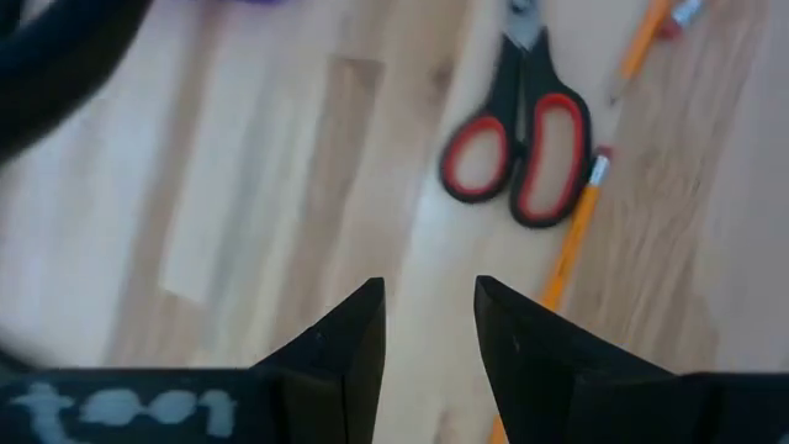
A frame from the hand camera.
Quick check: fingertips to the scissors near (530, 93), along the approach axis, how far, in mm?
Estimated 118 mm.

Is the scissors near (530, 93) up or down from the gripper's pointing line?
It's up in the gripper's frame.

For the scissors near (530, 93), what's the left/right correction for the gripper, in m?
Best guess: 0.058 m to the right.

